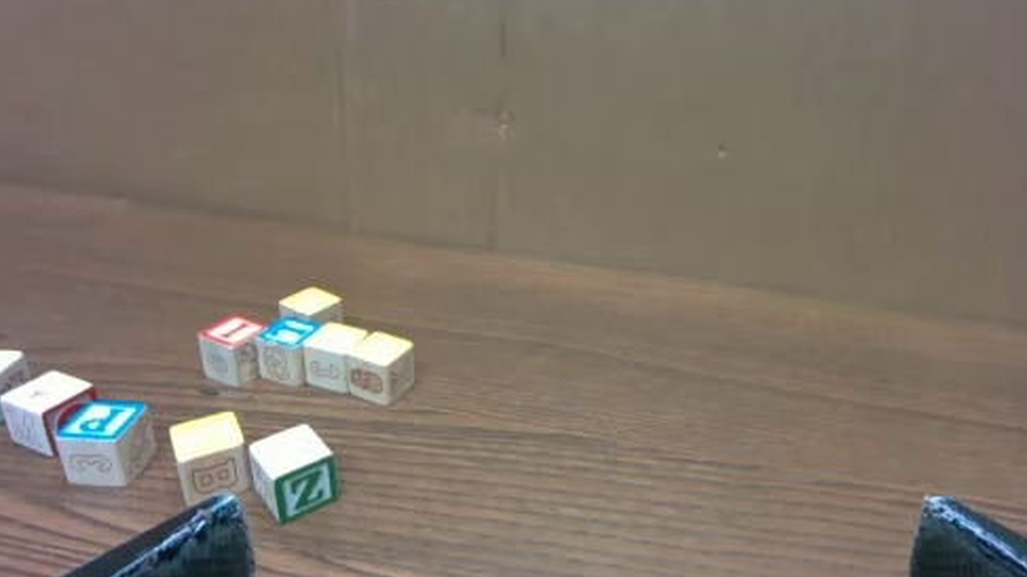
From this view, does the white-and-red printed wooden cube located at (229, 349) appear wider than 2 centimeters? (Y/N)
Y
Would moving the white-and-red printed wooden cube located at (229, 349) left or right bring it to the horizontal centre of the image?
Right
